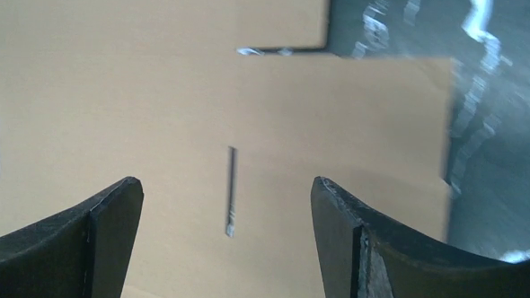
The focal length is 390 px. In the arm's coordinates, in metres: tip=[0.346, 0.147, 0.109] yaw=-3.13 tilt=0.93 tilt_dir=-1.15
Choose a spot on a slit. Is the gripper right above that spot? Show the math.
Slit: pixel (231, 149)
Where the gripper would land: (303, 162)
Error right in the image ≈ -0.049 m
Error up in the image ≈ 0.007 m
Image right, in the arm's axes = (cos(yaw), sin(yaw)) = (cos(-3.13), sin(-3.13)) = (-1.000, -0.012)
Image up, in the arm's axes = (-sin(yaw), cos(yaw)) = (0.012, -1.000)
Move = error right × image right + error up × image up = -0.049 × (-1.000, -0.012) + 0.007 × (0.012, -1.000) = (0.049, -0.006) m
New position = tip + move = (0.346, 0.147) + (0.049, -0.006) = (0.395, 0.141) m
Distance to move = √(0.049² + (-0.006)²) = 0.049 m
Lined up (within 0.02 m)? 0.049 ≥ 0.02, so no
